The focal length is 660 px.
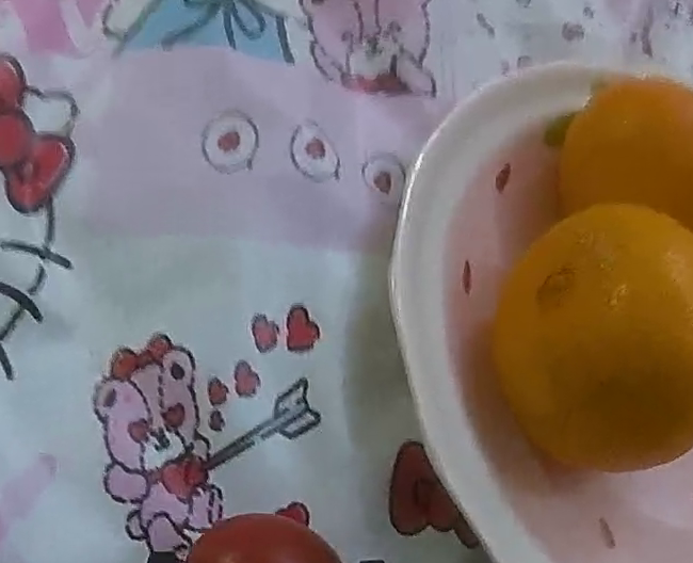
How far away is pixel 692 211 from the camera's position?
16.0 centimetres

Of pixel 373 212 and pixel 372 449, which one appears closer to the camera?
pixel 372 449

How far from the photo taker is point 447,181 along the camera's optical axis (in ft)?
0.568

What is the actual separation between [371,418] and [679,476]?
0.311 feet

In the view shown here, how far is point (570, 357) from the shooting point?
5.24 inches

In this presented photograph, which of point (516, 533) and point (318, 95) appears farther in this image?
point (318, 95)

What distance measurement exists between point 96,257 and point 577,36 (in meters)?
0.184

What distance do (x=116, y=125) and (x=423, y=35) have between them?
0.103 metres

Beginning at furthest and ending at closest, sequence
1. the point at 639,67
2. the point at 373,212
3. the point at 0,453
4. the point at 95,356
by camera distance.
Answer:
the point at 639,67
the point at 373,212
the point at 95,356
the point at 0,453

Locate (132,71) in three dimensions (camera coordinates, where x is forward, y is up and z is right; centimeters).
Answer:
(17.3, 6.1, -5.8)

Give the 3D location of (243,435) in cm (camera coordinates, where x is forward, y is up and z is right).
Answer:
(14.3, -3.4, -2.3)

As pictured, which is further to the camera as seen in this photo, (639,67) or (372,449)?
(639,67)

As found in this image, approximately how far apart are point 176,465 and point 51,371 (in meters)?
0.036

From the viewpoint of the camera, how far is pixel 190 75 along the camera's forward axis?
176 mm

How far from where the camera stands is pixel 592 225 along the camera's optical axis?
144mm

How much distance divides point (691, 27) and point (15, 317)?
284 mm

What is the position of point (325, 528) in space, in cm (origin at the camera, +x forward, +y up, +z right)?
(13.9, -5.5, -0.4)

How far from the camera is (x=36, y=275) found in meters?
0.144

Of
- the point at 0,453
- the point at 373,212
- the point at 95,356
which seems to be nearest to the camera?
the point at 0,453

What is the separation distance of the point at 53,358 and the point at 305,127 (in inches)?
3.52

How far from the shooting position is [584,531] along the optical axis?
0.150 meters

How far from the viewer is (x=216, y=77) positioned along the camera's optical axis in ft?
0.582

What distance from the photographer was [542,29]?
0.725 ft
